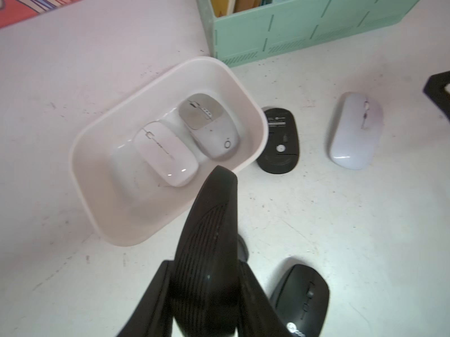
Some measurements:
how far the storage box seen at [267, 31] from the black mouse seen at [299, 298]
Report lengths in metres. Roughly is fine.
0.34 metres
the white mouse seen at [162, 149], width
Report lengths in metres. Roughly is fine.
0.06 metres
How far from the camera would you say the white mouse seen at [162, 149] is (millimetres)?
272 millimetres
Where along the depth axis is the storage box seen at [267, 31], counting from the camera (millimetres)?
272 millimetres
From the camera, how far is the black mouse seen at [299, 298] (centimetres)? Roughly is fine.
22 centimetres
